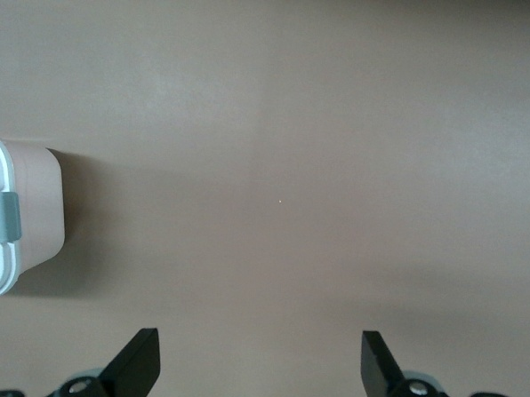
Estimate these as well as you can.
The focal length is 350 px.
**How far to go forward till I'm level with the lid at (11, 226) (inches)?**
10.3 in

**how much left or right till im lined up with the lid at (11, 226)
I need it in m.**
left: 0.326 m

